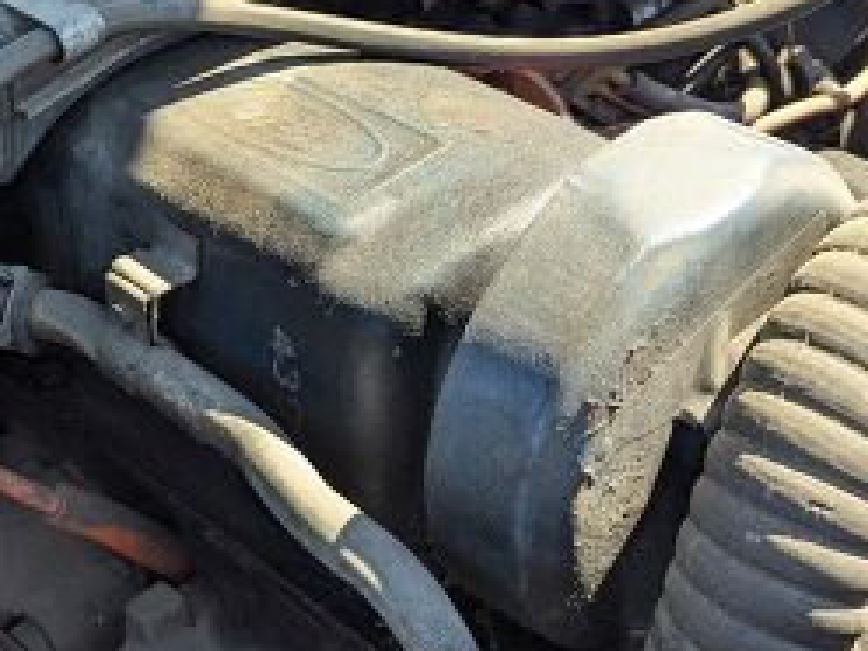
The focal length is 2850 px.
**Question:** Wider than 2.2 in? I mean the greasy engine part at (x=442, y=288). Reply YES or NO.
**Answer:** YES

**Question:** In this picture, how far from the camera is the greasy engine part at (x=442, y=288)?
**Answer:** 31.5 in

**Question:** What's the distance to the black cable at (x=15, y=68) from the camera position?
**Answer:** 33.1 in

